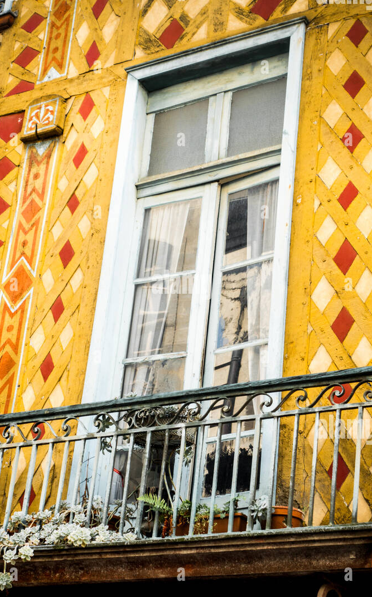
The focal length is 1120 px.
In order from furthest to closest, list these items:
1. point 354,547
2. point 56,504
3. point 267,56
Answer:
point 267,56
point 56,504
point 354,547

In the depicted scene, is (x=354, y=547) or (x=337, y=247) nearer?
(x=354, y=547)

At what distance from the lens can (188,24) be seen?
8869 mm

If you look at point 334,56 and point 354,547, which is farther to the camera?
point 334,56

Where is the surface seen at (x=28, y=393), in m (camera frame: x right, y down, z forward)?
(-1.15, 0.69, 8.15)

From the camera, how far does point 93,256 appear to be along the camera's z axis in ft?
27.4

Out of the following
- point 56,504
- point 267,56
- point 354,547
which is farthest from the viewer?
point 267,56

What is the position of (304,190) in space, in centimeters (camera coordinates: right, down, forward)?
(81, -73, 763)

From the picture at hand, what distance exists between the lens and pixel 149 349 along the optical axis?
8.00 m

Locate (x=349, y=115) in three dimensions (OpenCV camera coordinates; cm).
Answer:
(113, -126, 771)

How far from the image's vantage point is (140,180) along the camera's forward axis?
8689 millimetres

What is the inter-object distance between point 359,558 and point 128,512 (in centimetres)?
188

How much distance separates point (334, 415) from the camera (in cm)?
681

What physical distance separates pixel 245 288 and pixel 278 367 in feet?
2.77

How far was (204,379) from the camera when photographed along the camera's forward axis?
25.0ft

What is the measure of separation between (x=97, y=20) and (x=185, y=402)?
4.05 meters

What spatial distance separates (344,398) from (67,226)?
2846mm

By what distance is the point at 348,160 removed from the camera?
24.8 ft

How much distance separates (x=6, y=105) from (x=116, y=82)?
110cm

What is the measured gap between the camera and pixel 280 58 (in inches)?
332

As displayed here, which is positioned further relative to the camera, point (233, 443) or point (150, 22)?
point (150, 22)

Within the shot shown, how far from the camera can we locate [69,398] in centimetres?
790

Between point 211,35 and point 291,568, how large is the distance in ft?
14.6
